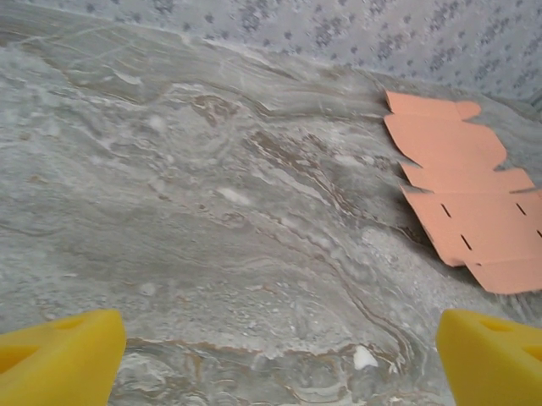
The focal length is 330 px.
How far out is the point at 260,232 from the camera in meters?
0.304

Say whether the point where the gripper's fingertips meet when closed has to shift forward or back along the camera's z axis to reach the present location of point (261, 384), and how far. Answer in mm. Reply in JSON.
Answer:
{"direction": "forward", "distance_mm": 142}

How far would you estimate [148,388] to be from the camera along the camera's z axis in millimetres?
212

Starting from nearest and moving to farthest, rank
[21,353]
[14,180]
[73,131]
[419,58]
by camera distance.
[21,353] → [14,180] → [73,131] → [419,58]

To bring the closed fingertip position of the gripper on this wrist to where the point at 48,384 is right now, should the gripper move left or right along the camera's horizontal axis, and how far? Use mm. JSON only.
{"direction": "left", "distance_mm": 46}

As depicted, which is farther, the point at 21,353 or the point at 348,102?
the point at 348,102

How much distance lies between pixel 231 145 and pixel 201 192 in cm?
7.2

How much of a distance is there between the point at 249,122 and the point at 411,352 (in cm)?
28.3

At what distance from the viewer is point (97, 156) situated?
29.3cm

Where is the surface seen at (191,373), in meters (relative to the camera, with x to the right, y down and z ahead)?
(-0.057, 0.116, 0.225)

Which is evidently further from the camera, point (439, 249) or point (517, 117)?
point (517, 117)

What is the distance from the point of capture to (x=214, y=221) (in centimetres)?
29.5

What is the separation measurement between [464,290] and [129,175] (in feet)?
1.152

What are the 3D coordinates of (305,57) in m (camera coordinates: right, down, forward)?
(0.045, -0.218, 0.495)

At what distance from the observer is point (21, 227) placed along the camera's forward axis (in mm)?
240

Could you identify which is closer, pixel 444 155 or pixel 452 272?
pixel 452 272

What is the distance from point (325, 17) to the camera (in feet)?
1.554

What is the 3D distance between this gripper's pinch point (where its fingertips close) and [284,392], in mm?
176

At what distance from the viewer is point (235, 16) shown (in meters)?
0.449

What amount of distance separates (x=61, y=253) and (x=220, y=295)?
0.120 metres

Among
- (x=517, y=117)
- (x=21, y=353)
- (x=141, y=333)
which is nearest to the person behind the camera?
(x=21, y=353)

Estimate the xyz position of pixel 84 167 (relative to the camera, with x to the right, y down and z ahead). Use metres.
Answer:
(-0.164, -0.031, 0.282)

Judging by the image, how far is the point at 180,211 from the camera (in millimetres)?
289

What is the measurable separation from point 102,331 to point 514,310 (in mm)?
412

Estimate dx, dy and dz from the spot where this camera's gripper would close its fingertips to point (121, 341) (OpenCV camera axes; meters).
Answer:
(-0.045, 0.004, 0.000)

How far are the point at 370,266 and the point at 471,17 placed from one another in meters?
0.465

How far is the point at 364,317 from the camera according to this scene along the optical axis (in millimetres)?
291
